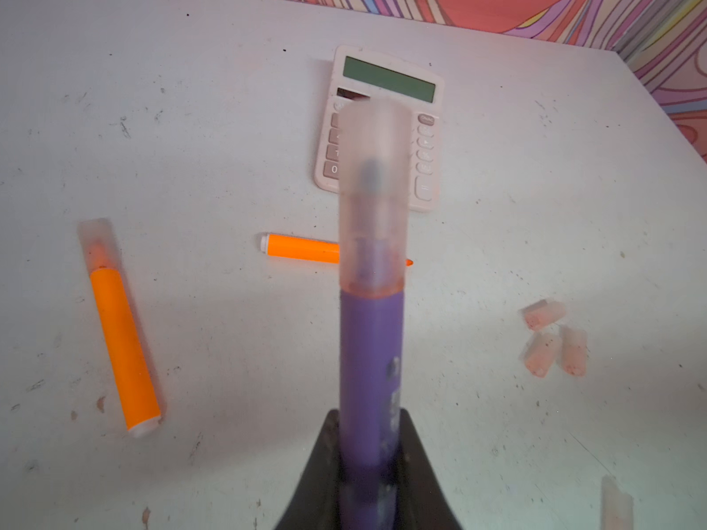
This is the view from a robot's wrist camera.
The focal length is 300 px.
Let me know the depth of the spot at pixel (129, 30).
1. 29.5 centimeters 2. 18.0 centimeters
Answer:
1
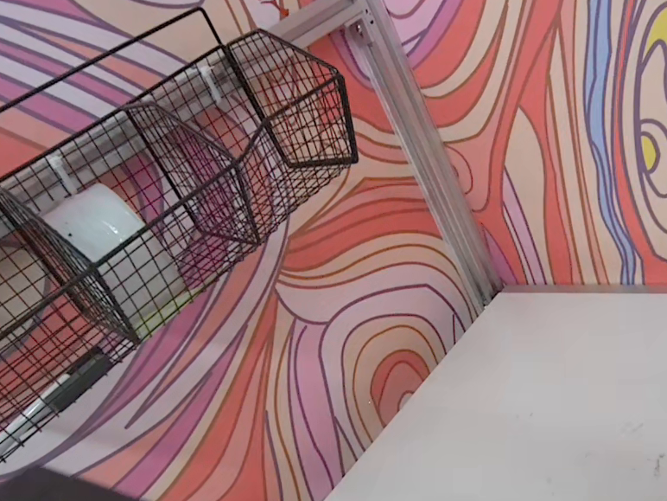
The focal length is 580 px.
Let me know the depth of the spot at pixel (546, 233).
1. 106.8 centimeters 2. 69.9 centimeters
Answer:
2
